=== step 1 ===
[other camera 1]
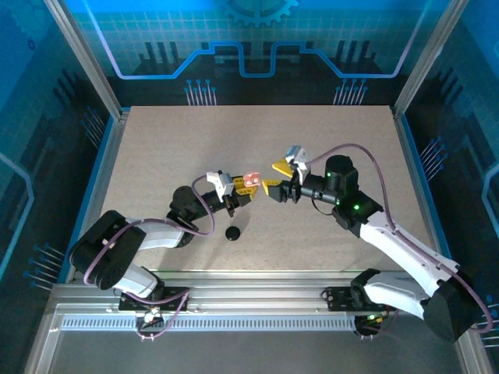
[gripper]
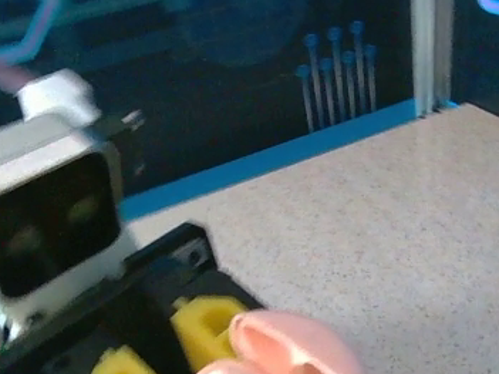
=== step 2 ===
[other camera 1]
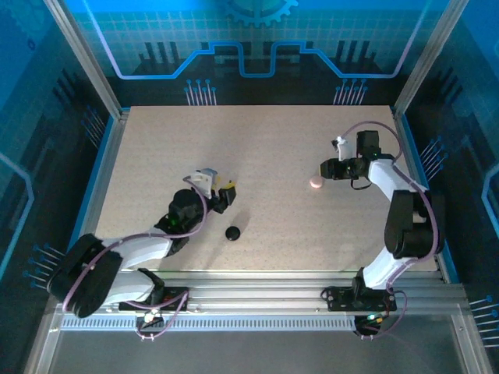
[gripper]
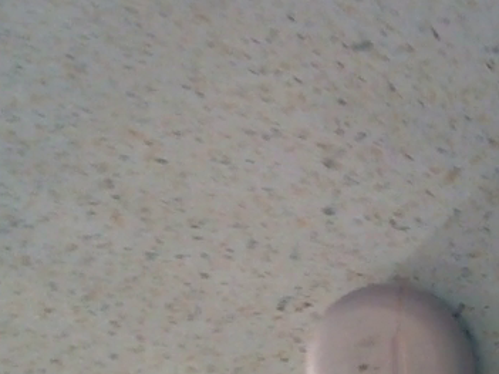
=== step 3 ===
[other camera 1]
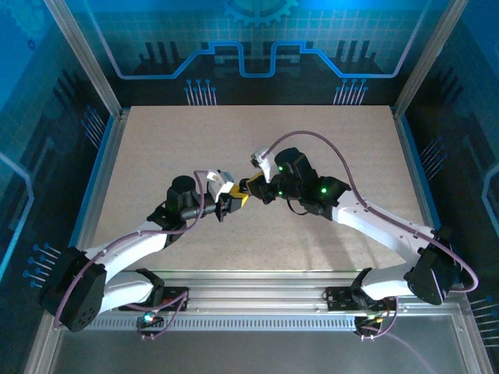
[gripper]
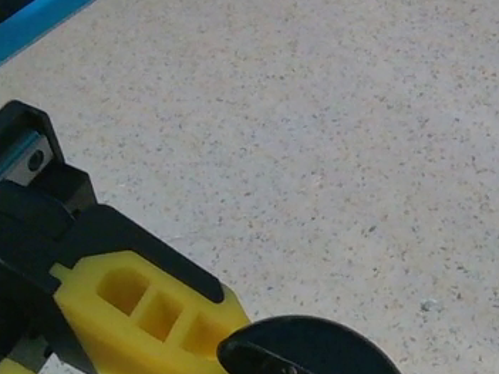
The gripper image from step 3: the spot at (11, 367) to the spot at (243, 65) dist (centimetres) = 39.7
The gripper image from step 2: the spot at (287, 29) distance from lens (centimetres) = 22.0
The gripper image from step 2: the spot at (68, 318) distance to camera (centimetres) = 24.1
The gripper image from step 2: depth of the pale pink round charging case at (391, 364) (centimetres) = 15.1
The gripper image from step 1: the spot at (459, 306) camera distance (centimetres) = 48.0
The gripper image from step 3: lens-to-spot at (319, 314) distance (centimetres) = 33.9
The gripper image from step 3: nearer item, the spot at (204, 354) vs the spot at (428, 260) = spot at (204, 354)
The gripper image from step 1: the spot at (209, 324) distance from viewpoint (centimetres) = 18.0
